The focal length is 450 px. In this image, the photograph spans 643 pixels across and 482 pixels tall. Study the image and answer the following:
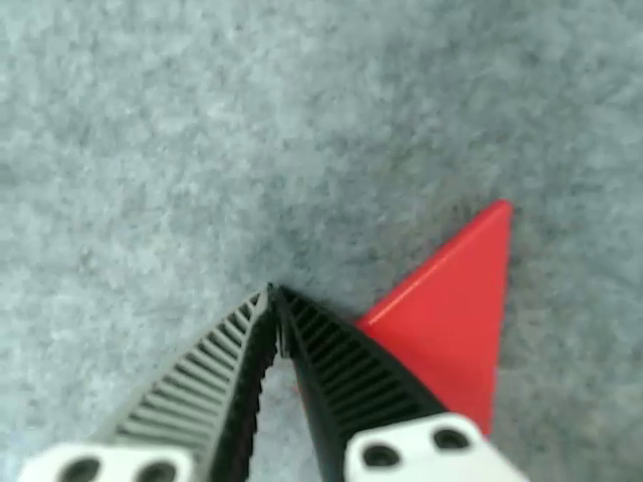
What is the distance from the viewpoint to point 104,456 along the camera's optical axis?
7.1 centimetres

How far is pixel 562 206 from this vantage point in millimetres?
117

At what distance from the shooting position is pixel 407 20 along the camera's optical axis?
107mm

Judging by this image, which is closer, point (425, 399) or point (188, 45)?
point (425, 399)

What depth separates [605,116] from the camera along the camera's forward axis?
0.364 ft

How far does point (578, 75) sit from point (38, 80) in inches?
5.15

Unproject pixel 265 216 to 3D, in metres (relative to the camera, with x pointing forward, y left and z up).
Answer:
(0.120, 0.014, 0.008)

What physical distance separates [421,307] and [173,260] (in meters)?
0.067

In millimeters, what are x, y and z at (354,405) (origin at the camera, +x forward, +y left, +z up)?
(87, -7, -30)

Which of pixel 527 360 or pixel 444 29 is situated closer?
pixel 444 29

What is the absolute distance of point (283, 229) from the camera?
120 mm

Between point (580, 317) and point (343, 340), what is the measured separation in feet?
0.229

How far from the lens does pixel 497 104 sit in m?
0.111

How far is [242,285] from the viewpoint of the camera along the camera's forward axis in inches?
4.92

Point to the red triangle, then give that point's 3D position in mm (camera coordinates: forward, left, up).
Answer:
(447, 301), at (116, -33, -14)

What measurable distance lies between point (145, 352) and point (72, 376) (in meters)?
0.023

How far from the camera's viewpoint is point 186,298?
12.6 centimetres
